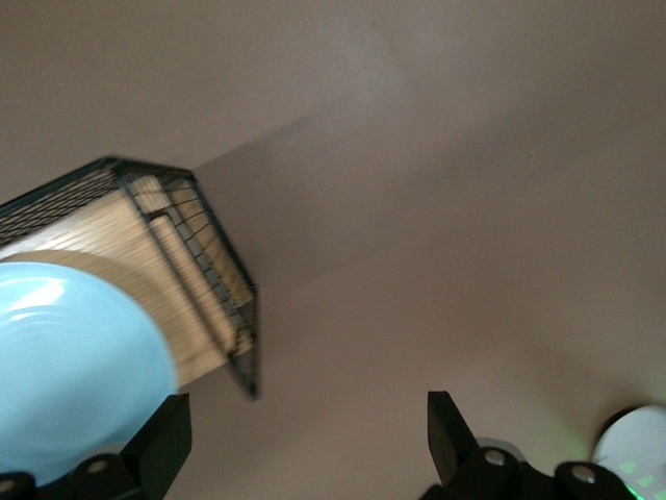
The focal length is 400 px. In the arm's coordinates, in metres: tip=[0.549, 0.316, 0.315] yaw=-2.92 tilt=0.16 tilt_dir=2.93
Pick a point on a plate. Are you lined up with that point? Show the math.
Plate: at (74, 359)
Going straight down, the gripper lands at: (283, 253)
Error right in the picture ≈ -0.155 m
Error up in the picture ≈ -0.036 m
Picture right, in the arm's axes = (cos(yaw), sin(yaw)) = (cos(-2.92), sin(-2.92)) = (-0.976, -0.220)
Picture up, in the arm's axes = (-sin(yaw), cos(yaw)) = (0.220, -0.976)
Move = error right × picture right + error up × picture up = -0.155 × (-0.976, -0.220) + (-0.036) × (0.220, -0.976) = (0.143, 0.069) m
Goal = tip + move = (0.549, 0.316) + (0.143, 0.069) = (0.692, 0.385) m
Distance to move = √(0.143² + 0.069²) = 0.159 m
Lined up (within 0.02 m)? 0.159 ≥ 0.02, so no
